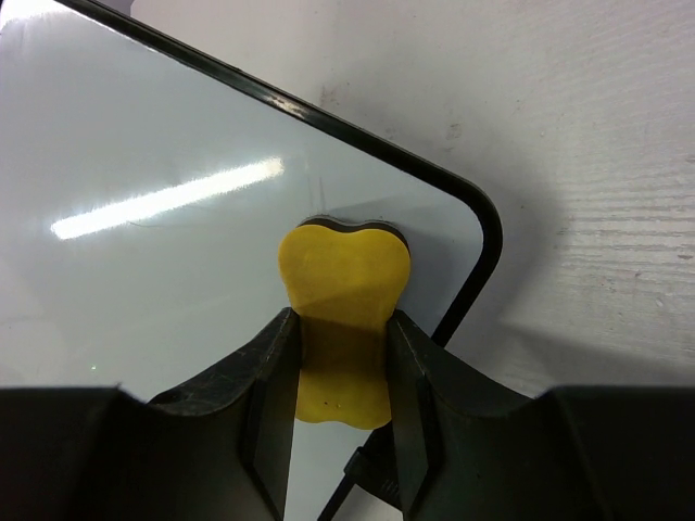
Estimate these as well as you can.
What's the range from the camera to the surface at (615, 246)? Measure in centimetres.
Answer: Around 12.5 centimetres
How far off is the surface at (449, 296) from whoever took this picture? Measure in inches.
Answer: Around 5.7 inches
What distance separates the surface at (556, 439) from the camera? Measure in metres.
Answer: Around 0.036 metres
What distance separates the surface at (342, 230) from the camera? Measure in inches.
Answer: Around 5.0 inches
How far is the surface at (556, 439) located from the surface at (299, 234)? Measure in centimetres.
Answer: Around 9.9 centimetres
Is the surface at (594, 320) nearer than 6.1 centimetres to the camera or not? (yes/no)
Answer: No
